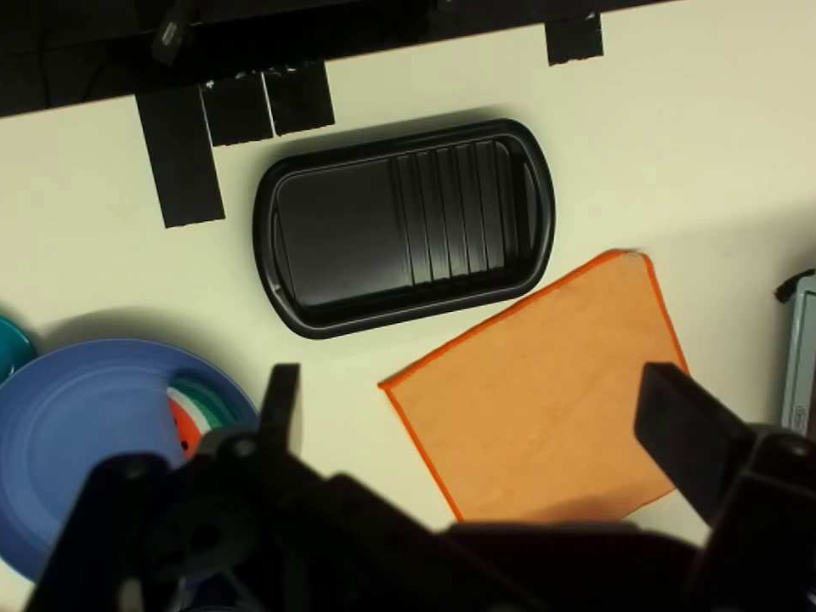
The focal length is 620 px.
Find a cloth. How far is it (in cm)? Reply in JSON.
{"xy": [537, 408], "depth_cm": 61.2}
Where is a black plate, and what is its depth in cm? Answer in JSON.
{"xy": [404, 227], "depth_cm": 54.3}
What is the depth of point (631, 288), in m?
0.592
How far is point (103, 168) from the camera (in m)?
0.495
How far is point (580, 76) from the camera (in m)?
0.532
